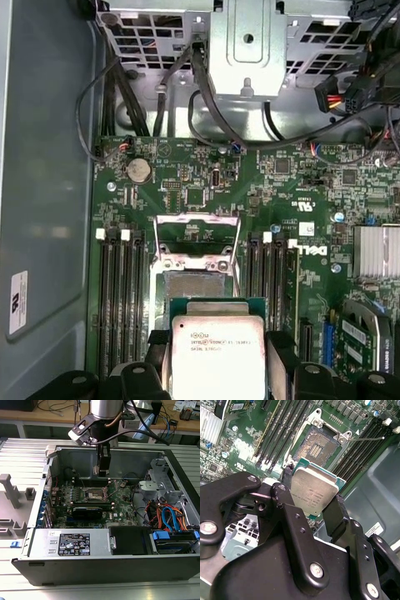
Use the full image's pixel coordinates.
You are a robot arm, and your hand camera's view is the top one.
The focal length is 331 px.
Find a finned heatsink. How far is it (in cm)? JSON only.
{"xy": [383, 251], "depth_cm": 26.9}
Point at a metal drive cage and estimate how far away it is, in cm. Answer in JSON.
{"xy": [248, 41], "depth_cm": 20.6}
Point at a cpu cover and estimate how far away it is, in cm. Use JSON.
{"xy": [198, 239], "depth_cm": 28.3}
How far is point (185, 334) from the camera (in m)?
0.148
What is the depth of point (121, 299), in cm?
27.9
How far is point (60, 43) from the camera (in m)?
0.210
